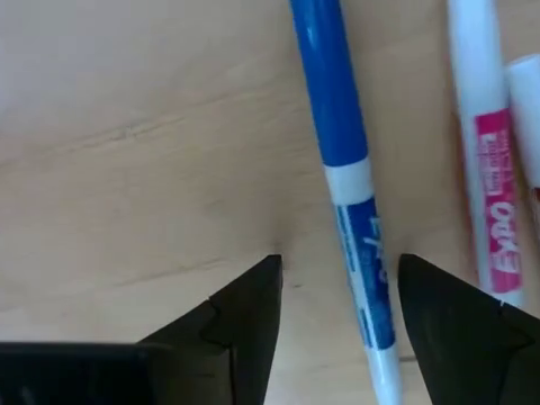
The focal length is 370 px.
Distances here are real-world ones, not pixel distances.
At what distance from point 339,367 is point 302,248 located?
46 mm

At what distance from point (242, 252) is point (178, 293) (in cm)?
2.5

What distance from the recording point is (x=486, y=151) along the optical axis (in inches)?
3.13

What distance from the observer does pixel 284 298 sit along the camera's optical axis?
0.109m

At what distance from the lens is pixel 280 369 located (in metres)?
0.120

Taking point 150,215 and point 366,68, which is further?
point 150,215

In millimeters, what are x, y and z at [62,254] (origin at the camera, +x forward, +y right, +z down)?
(111, -61, 15)

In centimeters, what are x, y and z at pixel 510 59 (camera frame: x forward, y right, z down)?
(7.9, 5.5, -3.3)

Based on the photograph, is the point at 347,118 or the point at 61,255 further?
the point at 61,255

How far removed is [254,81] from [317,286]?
0.195 ft

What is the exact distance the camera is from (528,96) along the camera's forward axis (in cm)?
7.5

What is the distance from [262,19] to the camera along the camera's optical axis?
8.2cm

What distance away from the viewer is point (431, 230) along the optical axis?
0.315 feet

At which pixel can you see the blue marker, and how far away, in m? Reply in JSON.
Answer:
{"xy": [343, 169], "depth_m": 0.083}

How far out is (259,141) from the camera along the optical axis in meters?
0.092

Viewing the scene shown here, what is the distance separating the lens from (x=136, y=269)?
0.110 meters
